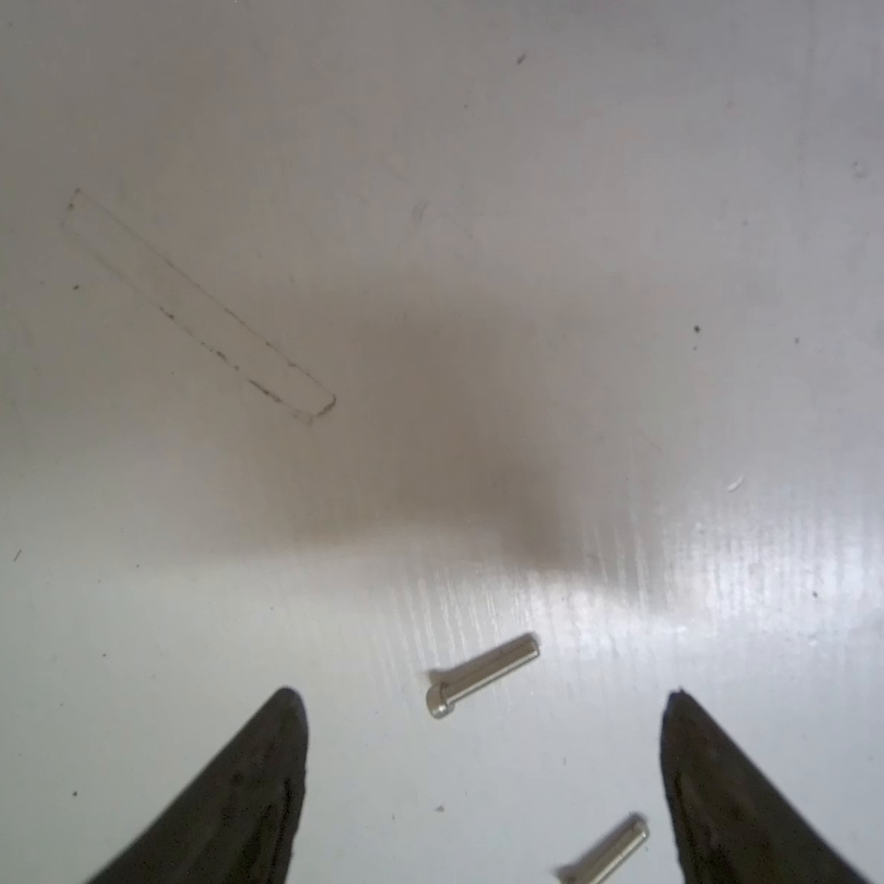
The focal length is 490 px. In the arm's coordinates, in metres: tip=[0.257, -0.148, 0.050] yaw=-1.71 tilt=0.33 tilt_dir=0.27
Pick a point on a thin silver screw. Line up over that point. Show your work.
Thin silver screw: at (518, 652)
Where the gripper would land: (503, 609)
Error right in the picture ≈ 0.005 m
Error up in the picture ≈ -0.011 m
Picture right, in the arm's axes = (cos(yaw), sin(yaw)) = (cos(-1.71), sin(-1.71)) = (-0.139, -0.990)
Picture up, in the arm's axes = (-sin(yaw), cos(yaw)) = (0.990, -0.139)
Move = error right * picture right + error up * picture up = 0.005 * (-0.139, -0.990) + (-0.011) * (0.990, -0.139) = (-0.012, -0.003) m
Goal = tip + move = (0.257, -0.148) + (-0.012, -0.003) = (0.245, -0.151) m
Distance to move = sqrt((-0.012)^2 + (-0.003)^2) = 0.012 m
Lined up before moving (within 0.02 m)? 0.012 < 0.02, so yes
